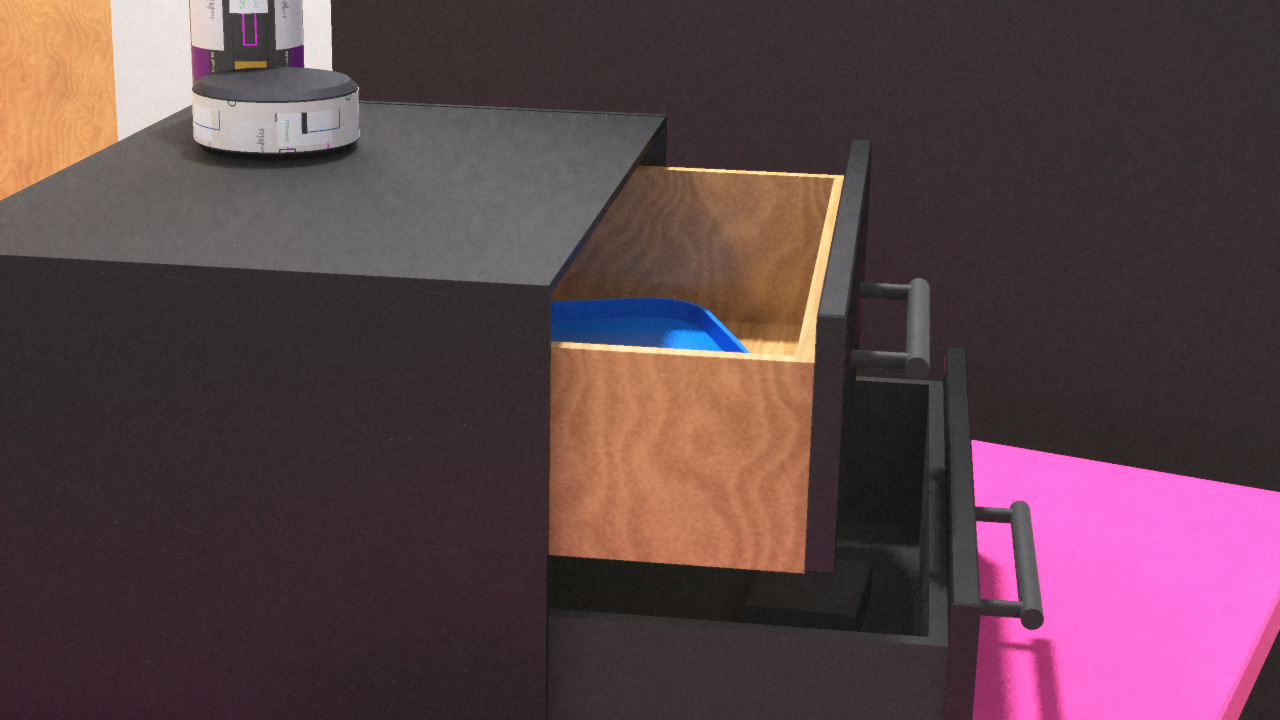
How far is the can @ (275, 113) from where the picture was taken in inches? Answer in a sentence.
The can @ (275, 113) sits 40.2 inches from the camera.
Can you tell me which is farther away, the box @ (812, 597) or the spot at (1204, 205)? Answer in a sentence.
Of the box @ (812, 597) and the spot at (1204, 205), the one farther from the camera is the spot at (1204, 205).
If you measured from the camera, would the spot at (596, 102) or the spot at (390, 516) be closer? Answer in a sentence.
From the camera's viewpoint, the closer of the spot at (596, 102) and the spot at (390, 516) is the spot at (390, 516).
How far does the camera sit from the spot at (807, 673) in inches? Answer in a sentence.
The distance between the lens and the spot at (807, 673) is 33.7 inches.
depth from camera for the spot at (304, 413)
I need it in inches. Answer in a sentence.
The distance between the lens and the spot at (304, 413) is 33.1 inches.
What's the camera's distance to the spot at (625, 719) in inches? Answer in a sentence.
The depth at the spot at (625, 719) is 34.4 inches.
